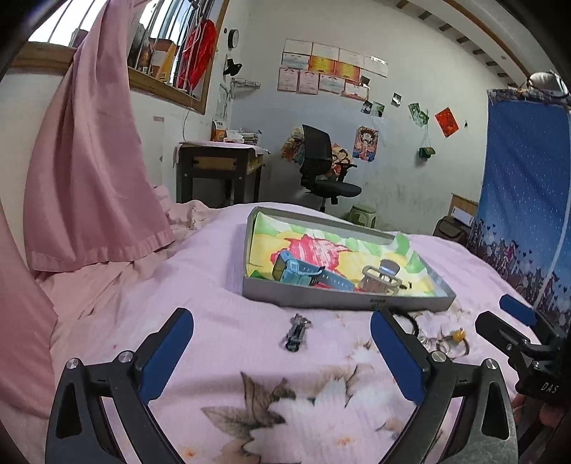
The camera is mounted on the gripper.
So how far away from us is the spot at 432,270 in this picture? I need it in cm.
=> About 36.2 centimeters
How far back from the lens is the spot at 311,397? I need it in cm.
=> About 13.1 centimeters
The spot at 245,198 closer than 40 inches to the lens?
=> No
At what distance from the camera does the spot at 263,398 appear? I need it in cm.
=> About 12.5 centimeters
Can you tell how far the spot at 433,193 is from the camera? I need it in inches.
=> About 86.7 inches
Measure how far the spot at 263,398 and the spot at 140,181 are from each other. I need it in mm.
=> About 575 millimeters
